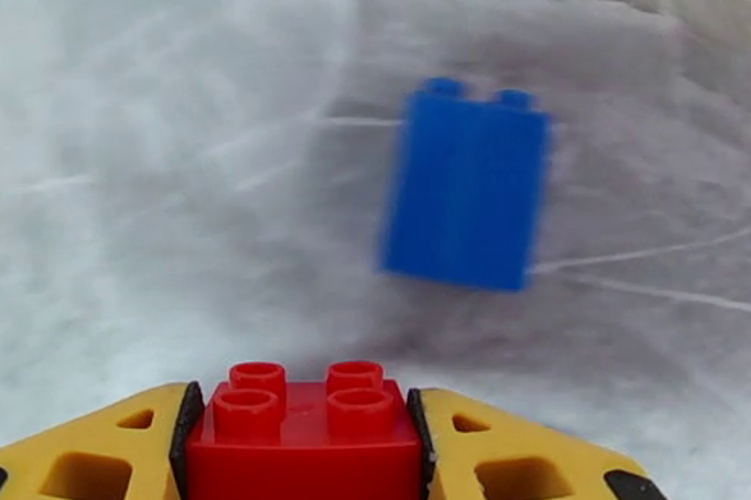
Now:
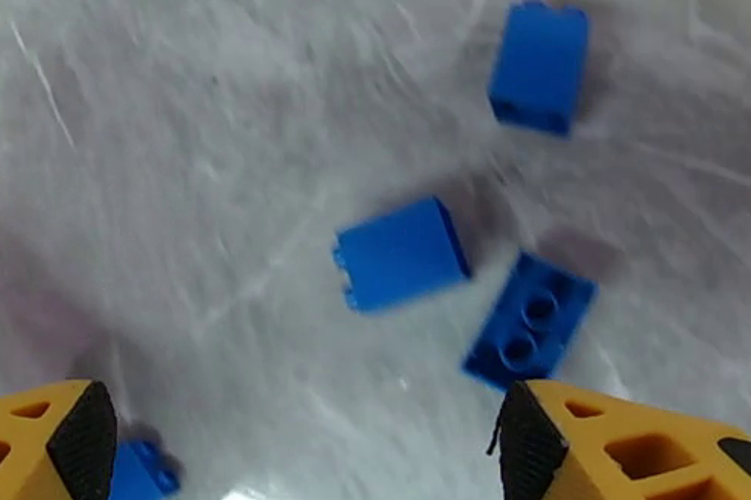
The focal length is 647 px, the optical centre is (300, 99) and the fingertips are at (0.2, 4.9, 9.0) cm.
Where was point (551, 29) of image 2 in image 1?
[484, 131]
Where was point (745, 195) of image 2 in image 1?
[744, 326]
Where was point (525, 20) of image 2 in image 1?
[439, 116]
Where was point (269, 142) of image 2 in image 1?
[31, 302]
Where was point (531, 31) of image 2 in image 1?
[451, 135]
